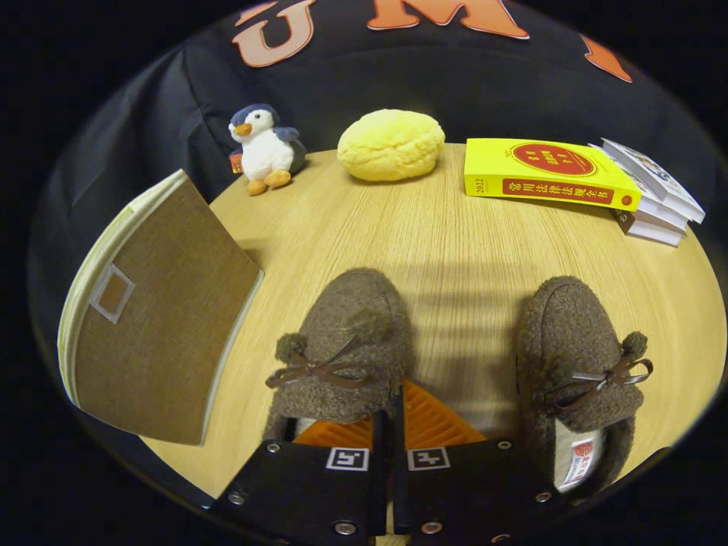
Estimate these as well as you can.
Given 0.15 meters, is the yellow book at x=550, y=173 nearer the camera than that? no
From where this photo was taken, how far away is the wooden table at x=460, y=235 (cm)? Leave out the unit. 26.1
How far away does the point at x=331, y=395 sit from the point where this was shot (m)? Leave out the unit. 0.100
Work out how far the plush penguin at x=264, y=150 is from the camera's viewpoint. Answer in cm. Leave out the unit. 40.4
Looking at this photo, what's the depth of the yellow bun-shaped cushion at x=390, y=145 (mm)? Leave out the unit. 297
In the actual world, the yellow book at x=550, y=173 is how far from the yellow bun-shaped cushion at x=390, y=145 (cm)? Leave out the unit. 21.9
